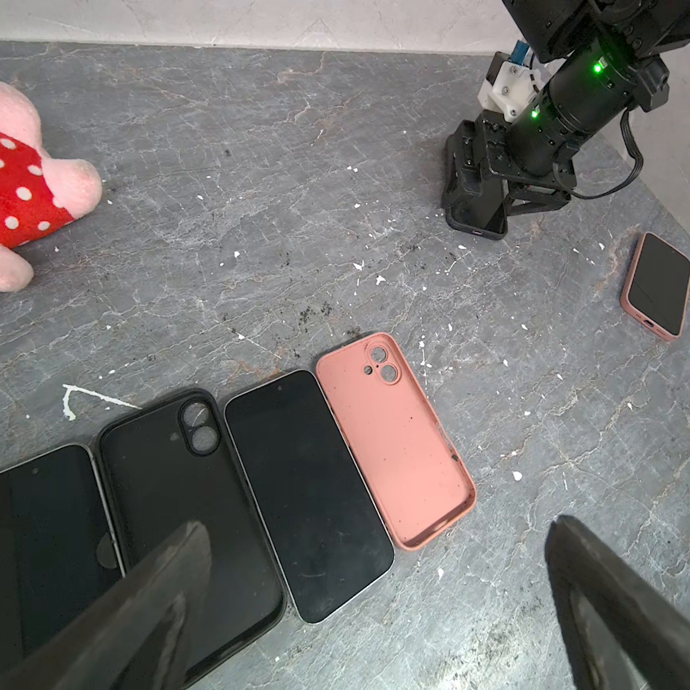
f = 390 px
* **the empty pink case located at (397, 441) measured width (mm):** 75
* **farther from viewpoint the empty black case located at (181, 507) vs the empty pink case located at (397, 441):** empty pink case
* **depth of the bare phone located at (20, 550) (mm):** 216
